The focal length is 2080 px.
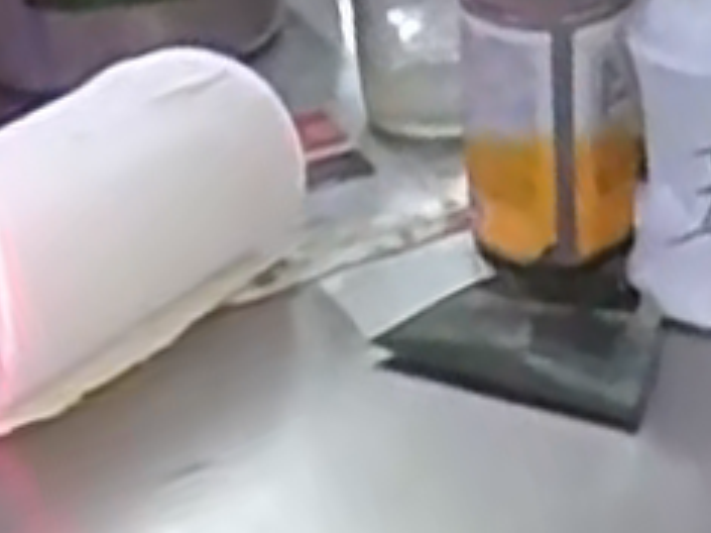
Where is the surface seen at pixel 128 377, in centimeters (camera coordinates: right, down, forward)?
(-6.5, 3.2, 60.4)

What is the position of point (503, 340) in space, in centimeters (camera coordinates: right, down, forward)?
(4.3, 2.1, 60.0)

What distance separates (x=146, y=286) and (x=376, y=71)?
0.603 feet

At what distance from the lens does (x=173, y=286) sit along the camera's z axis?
2.043 ft

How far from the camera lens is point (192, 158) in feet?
2.04

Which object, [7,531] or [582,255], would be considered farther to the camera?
[582,255]

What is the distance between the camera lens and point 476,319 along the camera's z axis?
0.61 meters

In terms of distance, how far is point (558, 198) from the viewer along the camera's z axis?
61.8 centimetres

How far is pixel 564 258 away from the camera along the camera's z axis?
2.078 ft

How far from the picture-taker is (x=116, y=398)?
598mm

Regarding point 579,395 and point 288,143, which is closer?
point 579,395

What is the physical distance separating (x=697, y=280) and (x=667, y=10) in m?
0.08

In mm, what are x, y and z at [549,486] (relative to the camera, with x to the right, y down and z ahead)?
(59, 67, 628)

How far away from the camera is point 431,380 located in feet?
1.94

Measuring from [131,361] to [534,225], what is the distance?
0.13m

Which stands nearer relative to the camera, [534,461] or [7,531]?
[7,531]

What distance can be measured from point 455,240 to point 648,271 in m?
0.08

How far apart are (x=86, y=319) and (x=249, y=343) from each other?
0.05 meters

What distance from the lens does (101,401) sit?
0.59 meters

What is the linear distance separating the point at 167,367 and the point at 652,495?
153 mm

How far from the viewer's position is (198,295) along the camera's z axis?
629mm
